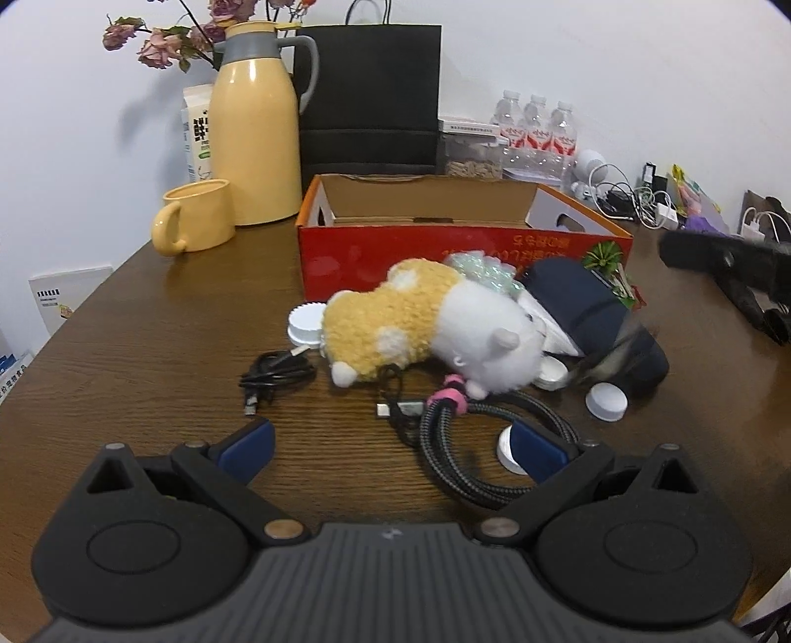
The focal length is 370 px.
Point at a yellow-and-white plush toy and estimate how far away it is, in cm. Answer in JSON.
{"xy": [425, 326], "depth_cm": 21.8}
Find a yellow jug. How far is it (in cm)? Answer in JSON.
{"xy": [257, 138], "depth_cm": 43.2}
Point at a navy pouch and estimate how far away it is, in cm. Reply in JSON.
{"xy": [578, 301], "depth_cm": 25.5}
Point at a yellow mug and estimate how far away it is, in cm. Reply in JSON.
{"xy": [195, 222], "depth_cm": 40.3}
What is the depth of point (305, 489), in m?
0.172
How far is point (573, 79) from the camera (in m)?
0.595
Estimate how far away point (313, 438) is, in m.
0.199
